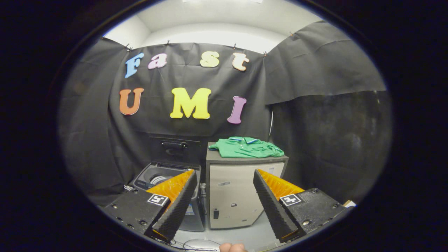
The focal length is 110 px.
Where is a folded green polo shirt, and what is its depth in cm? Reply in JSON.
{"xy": [245, 147], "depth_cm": 58.2}
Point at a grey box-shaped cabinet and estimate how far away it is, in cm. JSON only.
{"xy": [238, 196], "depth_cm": 46.6}
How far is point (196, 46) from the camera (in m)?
0.926
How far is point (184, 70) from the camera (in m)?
0.924
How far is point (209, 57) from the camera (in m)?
0.967
